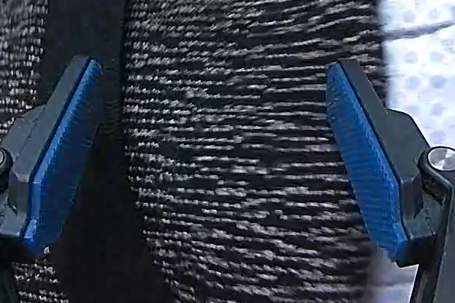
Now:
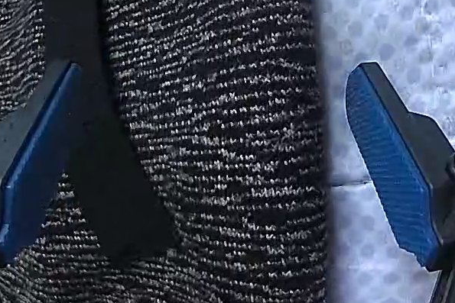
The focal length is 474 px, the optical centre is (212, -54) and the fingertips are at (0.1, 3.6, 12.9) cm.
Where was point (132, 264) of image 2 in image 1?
out of view
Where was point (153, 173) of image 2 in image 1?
[159, 247]
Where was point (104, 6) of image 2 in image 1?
[127, 50]
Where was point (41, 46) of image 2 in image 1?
[35, 72]
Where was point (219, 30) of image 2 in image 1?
[296, 124]
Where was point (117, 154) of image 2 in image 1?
[117, 220]
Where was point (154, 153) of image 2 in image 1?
[169, 227]
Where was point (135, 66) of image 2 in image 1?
[162, 128]
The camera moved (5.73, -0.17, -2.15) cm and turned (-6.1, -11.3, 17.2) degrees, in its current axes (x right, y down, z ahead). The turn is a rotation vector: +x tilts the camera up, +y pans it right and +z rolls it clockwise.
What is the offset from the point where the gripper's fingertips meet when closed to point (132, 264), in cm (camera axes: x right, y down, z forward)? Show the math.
Same point in image 1: out of view, so can't triangulate
Estimated depth ≈ 14.6 cm
Right of the camera ≈ -3.0 cm
Down from the camera ≈ 11.9 cm
Offset = (right, down, depth) − fingertips = (-3.0, 11.9, 14.6) − (0.1, 3.6, 12.9) = (-3.1, 8.3, 1.7) cm
Between the fingers? no
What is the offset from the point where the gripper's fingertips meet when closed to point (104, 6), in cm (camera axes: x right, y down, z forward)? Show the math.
Same point in image 1: (127, 50)
Lens distortion: small
With the camera's turn undone = (127, 50) rotated by (6.1, 11.3, -17.2) degrees = (247, 4)
Disparity in x = 247 − 104 = 143 px
Pixels from centre = 247 − 212 = 35 px
Depth = (focal length × move right − pixels from centre × move ahead) / disparity = (474 × 5.73 − 35 × (-2.15)) / 143 = (2716.02 − (-75.25)) / 143 = 2791.27 / 143 = 19.5 cm
Right of the camera = (x − centre x) × depth / focal length = (104 − 212) × 19.5 / 474 = -4.4 cm
Down from the camera = (y − centre y) × depth / focal length = (6 − (-54)) × 19.5 / 474 = 2.5 cm
Offset = (right, down, depth) − fingertips = (-4.4, 2.5, 19.5) − (0.1, 3.6, 12.9) = (-4.5, -1.1, 6.6) cm
Between the fingers? no
